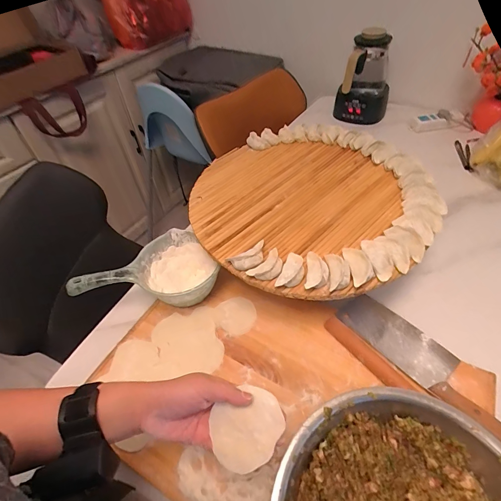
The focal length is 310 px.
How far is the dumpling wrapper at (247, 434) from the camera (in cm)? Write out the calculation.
Endpoints: (246, 384), (246, 474)
Physical size ≈ 9.7 cm
Apparent size = 474 − 384 = 90 px
Depth = focal length × physical size ÷ apparent size = 310 × 9.7 ÷ 90 = 33.4 cm
